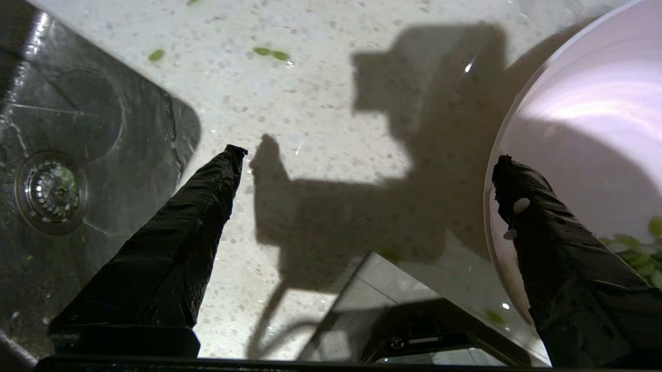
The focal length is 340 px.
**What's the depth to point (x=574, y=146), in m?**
Around 0.157 m.

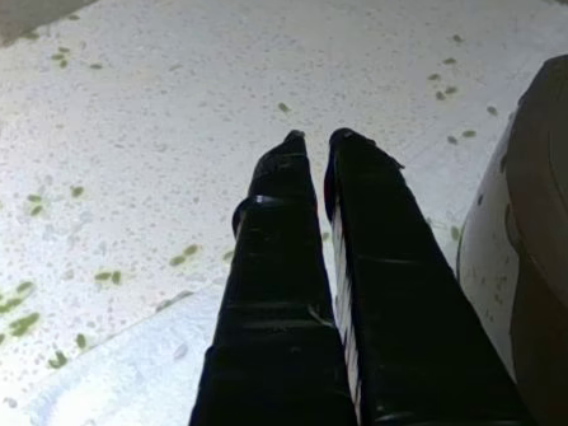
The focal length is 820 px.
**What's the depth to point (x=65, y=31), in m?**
Around 0.580 m.

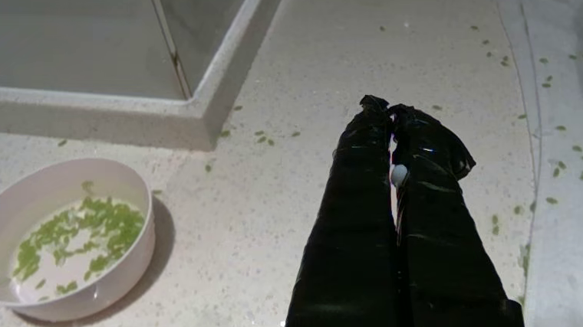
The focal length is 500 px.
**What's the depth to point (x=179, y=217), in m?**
Around 0.400 m.

